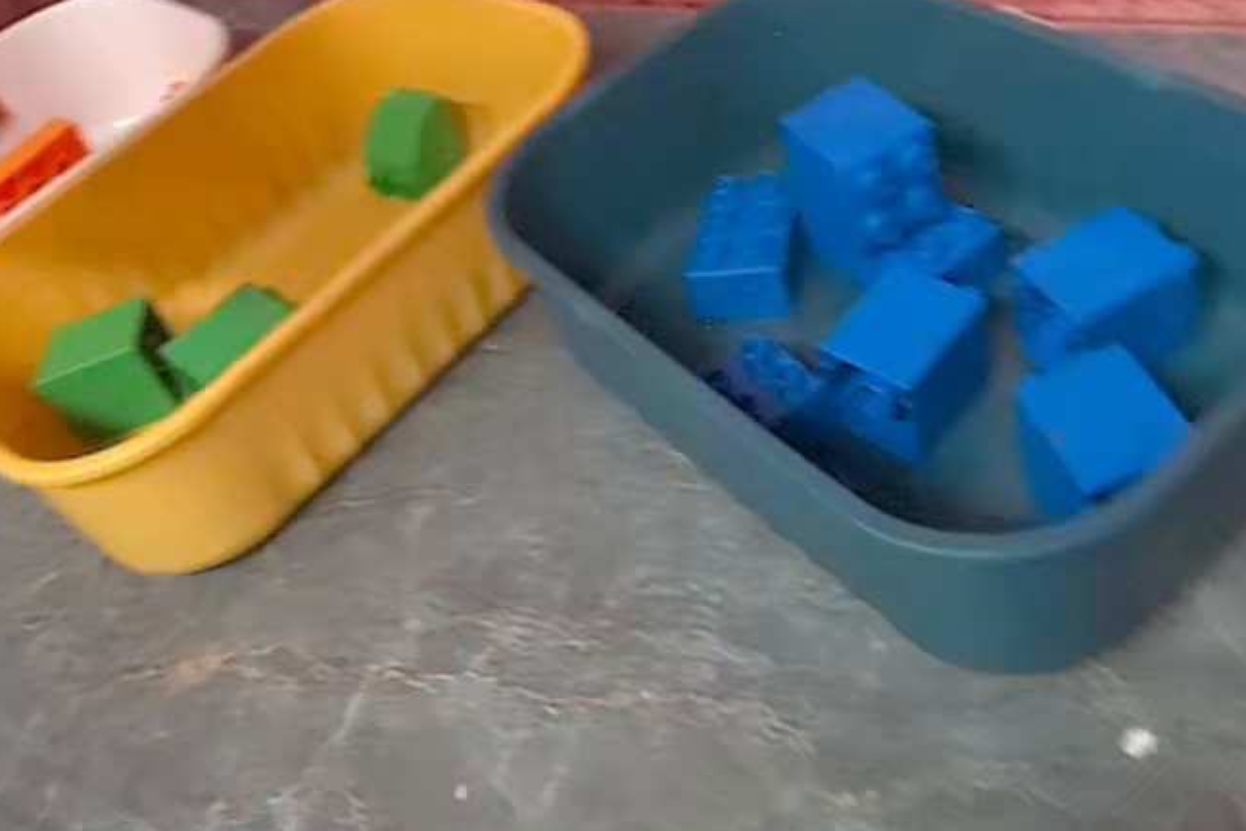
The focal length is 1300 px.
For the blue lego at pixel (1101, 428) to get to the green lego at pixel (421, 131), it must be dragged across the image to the left.
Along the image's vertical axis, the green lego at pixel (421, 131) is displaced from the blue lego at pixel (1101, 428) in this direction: up.
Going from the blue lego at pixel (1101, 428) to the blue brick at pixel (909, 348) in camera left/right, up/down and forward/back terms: 4.2 cm left, 1.9 cm up and 3.7 cm forward.
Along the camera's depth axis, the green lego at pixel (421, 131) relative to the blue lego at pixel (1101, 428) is farther.
